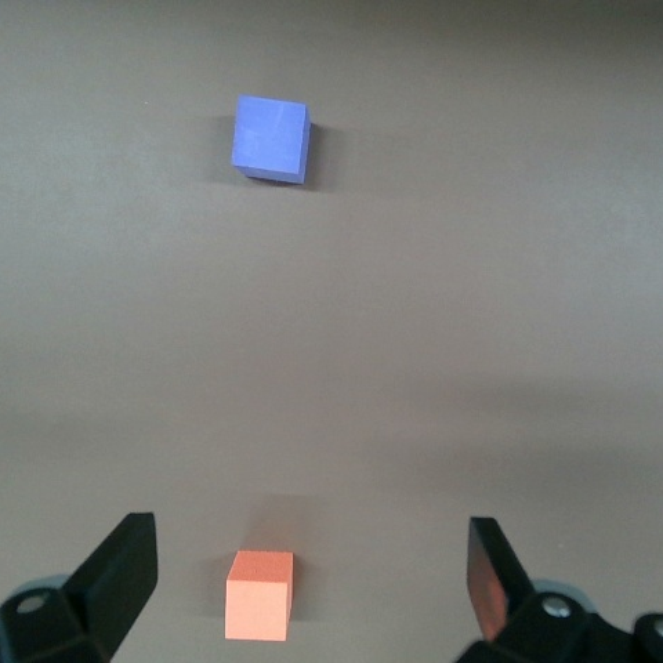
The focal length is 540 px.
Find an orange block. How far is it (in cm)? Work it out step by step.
Location: (258, 594)
Endpoints: (225, 594), (291, 597)
Apparent size = sqrt((291 - 225)^2 + (597 - 594)^2) = 66 px
Real size ≈ 6.5 cm
Distance = focal length * real size / apparent size = 540 * 6.5 / 66 = 53.2 cm
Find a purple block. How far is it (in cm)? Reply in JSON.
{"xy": [272, 137], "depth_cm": 46.5}
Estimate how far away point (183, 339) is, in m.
0.55
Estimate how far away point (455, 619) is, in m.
0.59
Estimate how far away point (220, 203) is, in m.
0.53
